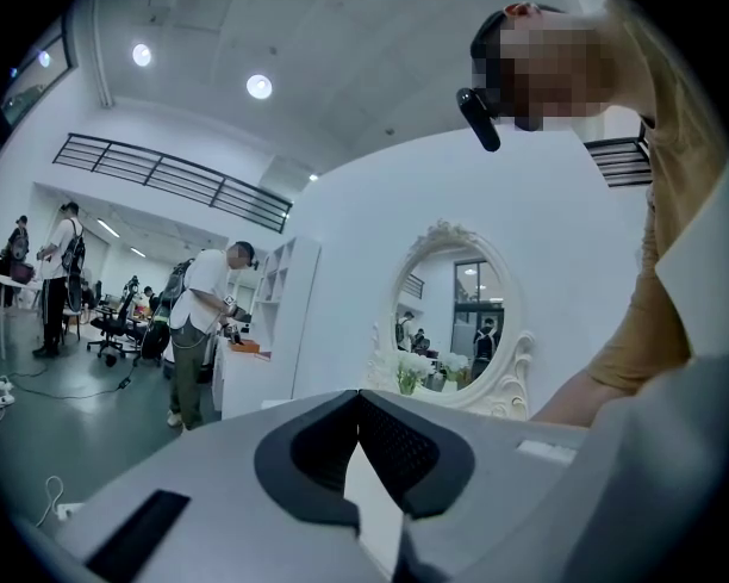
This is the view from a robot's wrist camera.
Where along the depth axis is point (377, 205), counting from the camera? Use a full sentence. Looking through the camera, point (377, 205) is about 121.2 centimetres away.
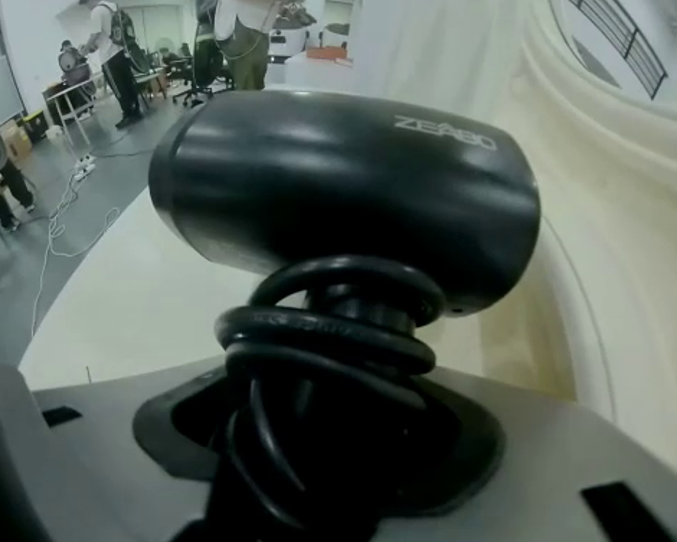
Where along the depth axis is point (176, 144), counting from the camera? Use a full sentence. Looking through the camera, point (176, 144) is about 6.0 centimetres away.
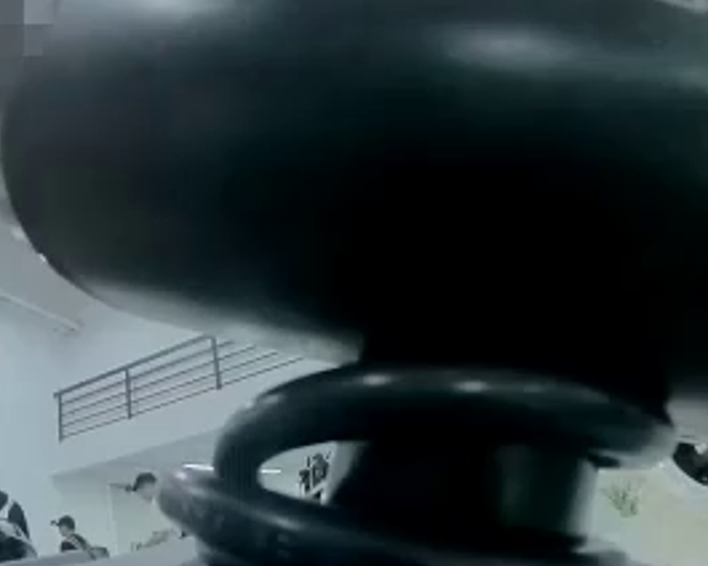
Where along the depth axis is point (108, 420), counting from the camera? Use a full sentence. Looking through the camera, point (108, 420) is about 530.0 centimetres away.
